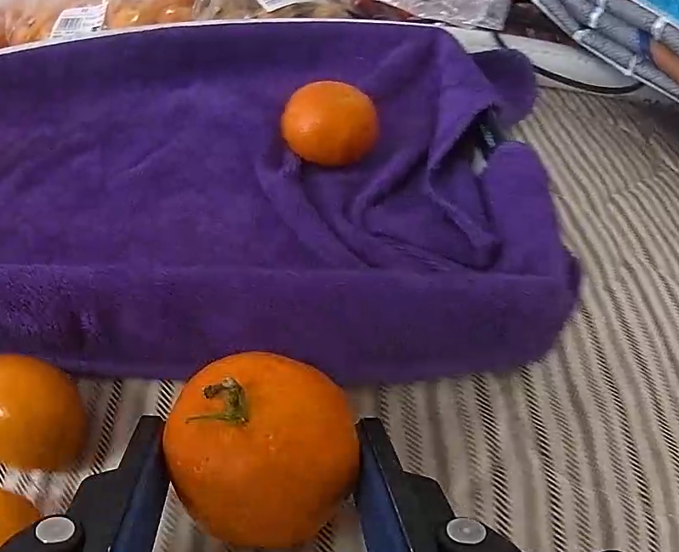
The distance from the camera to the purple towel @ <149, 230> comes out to 19 centimetres.
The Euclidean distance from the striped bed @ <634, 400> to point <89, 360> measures 17 centimetres.
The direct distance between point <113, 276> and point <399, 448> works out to 9 centimetres.
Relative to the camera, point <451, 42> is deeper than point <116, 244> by 7 centimetres.
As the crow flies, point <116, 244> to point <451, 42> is 20 centimetres.
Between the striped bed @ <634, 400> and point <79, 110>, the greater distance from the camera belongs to point <79, 110>.
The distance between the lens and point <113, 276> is 13 centimetres.
